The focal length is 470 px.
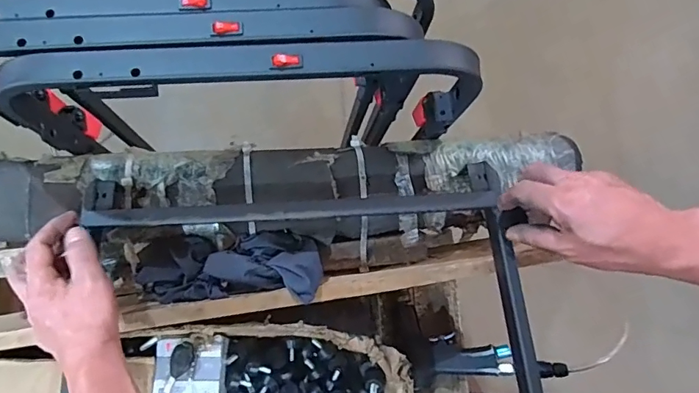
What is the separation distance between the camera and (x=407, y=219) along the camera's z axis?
585mm

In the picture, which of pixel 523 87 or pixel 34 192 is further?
pixel 523 87

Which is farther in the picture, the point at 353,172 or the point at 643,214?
the point at 353,172

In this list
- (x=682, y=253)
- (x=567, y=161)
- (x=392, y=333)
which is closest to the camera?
(x=682, y=253)

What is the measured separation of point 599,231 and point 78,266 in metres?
0.481

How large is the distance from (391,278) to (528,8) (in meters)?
1.619

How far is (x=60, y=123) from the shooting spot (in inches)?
21.95

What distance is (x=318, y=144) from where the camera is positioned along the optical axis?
161.1 centimetres

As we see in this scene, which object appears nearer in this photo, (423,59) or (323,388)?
(423,59)

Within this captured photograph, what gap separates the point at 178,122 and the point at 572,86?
58.32 inches

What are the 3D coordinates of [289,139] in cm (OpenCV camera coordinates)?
(-20.8, -19.6, 158.9)

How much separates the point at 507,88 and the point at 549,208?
1662 millimetres

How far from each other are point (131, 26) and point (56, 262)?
0.240 m

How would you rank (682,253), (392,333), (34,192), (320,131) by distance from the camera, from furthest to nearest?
1. (320,131)
2. (392,333)
3. (34,192)
4. (682,253)

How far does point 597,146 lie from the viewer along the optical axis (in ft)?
6.445

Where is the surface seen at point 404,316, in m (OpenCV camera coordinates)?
(0.084, 0.188, 0.753)

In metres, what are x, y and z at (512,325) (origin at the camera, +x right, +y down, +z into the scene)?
(0.175, 0.140, 0.531)

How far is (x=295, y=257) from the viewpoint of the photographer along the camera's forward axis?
0.566 m

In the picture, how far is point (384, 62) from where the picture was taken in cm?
43.2

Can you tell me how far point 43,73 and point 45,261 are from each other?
18.0cm

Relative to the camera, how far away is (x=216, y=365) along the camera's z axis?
57.6 cm

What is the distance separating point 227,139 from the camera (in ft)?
4.967

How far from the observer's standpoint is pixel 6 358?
1.727 ft
